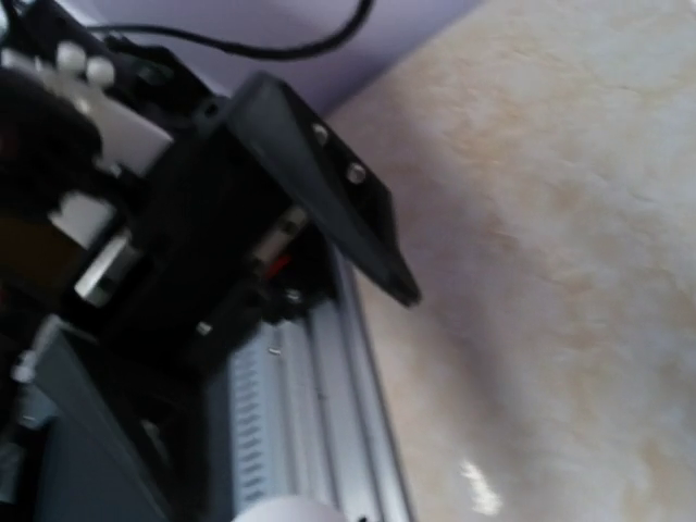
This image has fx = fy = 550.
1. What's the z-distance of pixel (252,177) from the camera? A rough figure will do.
About 0.18 m.
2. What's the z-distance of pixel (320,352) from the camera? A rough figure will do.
About 0.41 m.
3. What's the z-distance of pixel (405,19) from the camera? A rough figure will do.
About 0.59 m.
